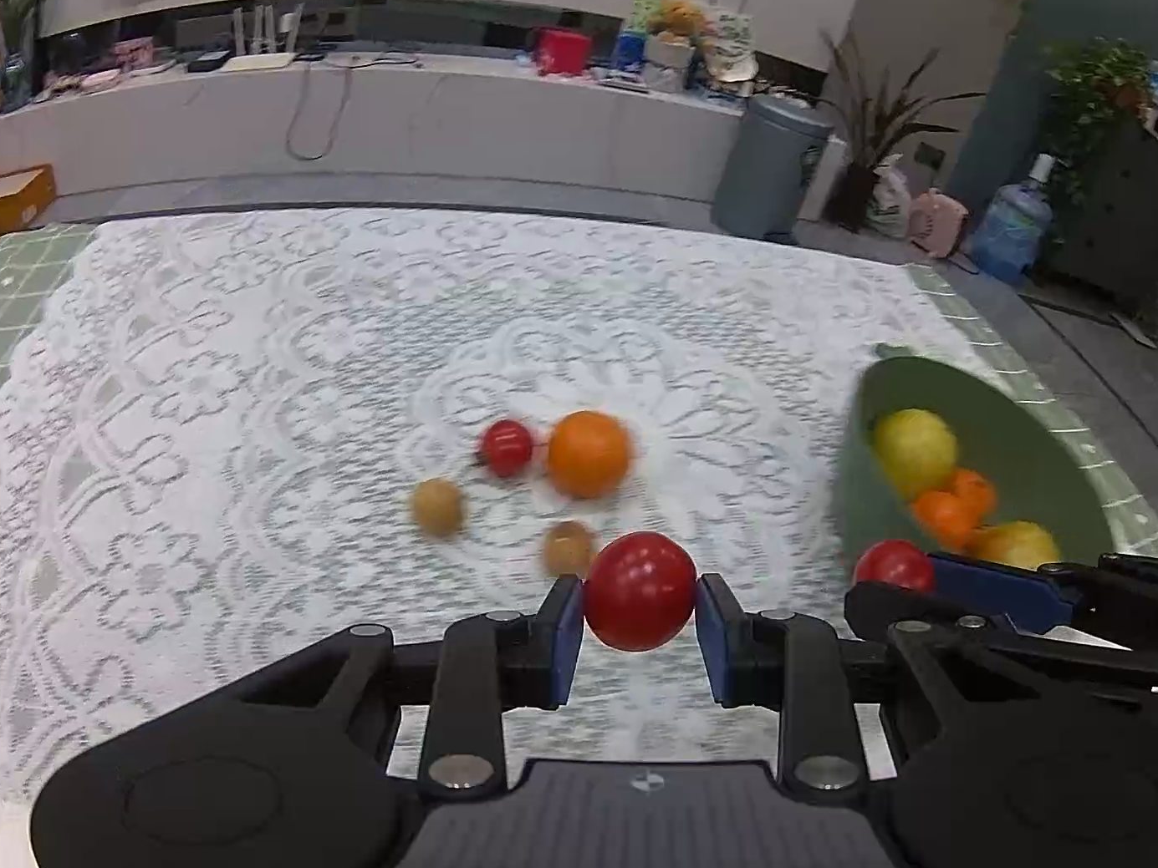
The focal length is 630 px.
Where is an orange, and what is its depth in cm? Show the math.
Location: (589, 444)
Edge pixels: (589, 410), (589, 497)
Size in pixels = 497 - 410 = 87 px
Actual size ~ 4.5 cm
Depth = focal length * actual size / size in pixels = 630 * 4.5 / 87 = 32.6 cm
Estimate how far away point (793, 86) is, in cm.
188.7
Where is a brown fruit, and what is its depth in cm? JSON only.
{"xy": [436, 500], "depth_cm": 28.4}
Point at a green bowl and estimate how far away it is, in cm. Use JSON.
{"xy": [1035, 474], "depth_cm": 37.6}
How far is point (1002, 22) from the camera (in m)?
1.753
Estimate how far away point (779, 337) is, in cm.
51.9
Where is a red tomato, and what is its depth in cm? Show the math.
Location: (640, 579)
Edge pixels: (640, 532), (640, 651)
Size in pixels = 651 - 532 = 119 px
Actual size ~ 3.0 cm
Depth = focal length * actual size / size in pixels = 630 * 3.0 / 119 = 15.9 cm
